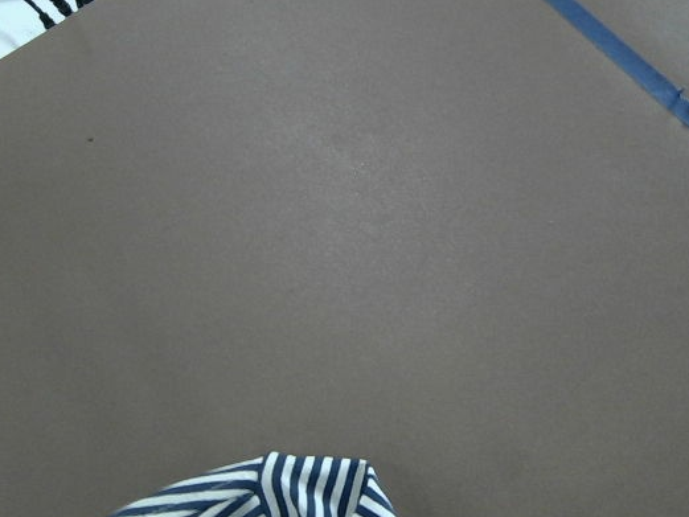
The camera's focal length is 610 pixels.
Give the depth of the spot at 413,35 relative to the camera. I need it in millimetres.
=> 288 mm
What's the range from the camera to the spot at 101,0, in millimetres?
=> 326 mm
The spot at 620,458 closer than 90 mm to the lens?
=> nope
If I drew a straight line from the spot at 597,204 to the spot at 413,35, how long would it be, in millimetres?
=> 117 mm
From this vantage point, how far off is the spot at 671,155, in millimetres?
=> 246 mm
